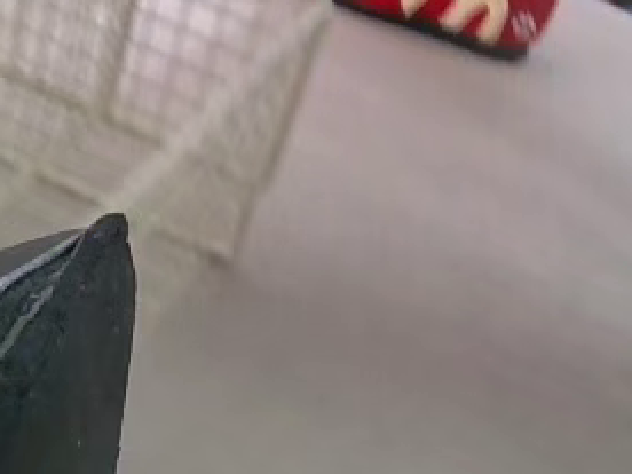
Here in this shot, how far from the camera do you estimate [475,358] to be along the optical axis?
32.5 cm

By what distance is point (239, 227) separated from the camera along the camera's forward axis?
0.34 metres

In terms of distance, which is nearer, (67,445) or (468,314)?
(67,445)

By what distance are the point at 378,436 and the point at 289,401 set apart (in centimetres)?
2.9

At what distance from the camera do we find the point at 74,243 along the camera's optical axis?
88 millimetres

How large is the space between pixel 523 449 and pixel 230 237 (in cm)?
12.6

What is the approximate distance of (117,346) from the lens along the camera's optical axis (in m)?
0.10

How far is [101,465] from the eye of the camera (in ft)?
0.28

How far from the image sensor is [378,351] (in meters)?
0.31

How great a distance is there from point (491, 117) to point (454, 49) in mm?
75

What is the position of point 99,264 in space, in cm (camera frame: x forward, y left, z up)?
(8.9, 2.1, -0.3)

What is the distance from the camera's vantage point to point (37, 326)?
7.3cm

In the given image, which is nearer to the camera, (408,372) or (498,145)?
(408,372)

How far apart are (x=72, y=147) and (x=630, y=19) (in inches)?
18.86

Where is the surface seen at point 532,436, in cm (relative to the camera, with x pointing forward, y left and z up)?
(30.1, -7.1, -6.4)

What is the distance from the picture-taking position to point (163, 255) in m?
0.32

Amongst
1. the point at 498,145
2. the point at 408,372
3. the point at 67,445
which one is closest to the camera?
the point at 67,445

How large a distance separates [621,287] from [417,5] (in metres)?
0.23

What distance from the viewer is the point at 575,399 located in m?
0.32

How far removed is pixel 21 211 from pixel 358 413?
0.443ft

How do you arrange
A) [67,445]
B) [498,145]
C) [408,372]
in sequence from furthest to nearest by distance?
[498,145]
[408,372]
[67,445]

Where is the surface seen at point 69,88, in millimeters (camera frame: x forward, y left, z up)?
(368, 100, 61)

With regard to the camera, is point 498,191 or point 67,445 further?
point 498,191
